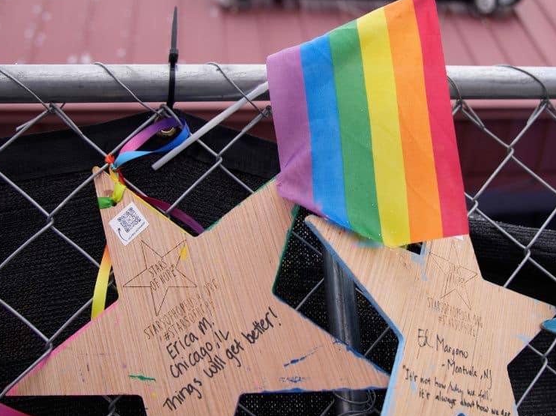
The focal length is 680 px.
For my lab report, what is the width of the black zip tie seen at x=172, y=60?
0.006 metres
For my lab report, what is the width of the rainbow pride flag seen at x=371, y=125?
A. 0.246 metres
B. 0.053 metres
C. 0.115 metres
C.
